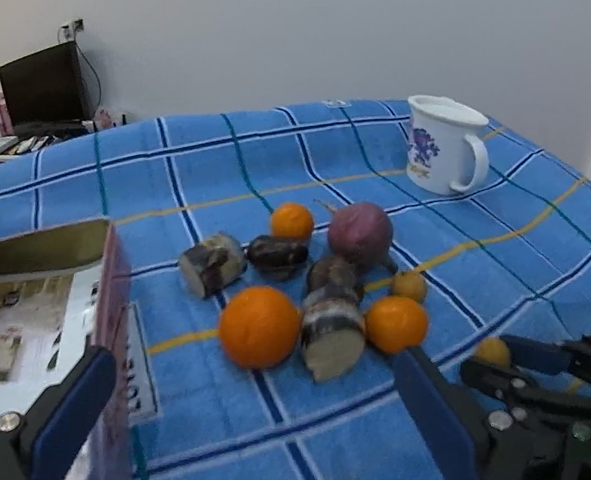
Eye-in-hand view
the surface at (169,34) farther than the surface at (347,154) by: 31.4 inches
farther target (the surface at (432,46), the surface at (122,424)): the surface at (432,46)
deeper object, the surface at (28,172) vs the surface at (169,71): the surface at (169,71)
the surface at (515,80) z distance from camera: 38.3 inches
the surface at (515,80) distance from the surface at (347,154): 42.4 inches
